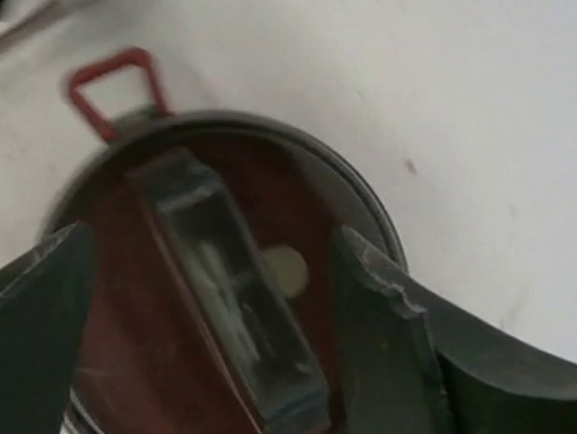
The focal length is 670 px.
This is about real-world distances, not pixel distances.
Euclidean distance the spot at (x=405, y=181) to the spot at (x=17, y=409)	361 millimetres
depth of the spot at (x=210, y=147)	258 millimetres
the spot at (x=210, y=147) / the spot at (x=576, y=234) distance	299 millimetres
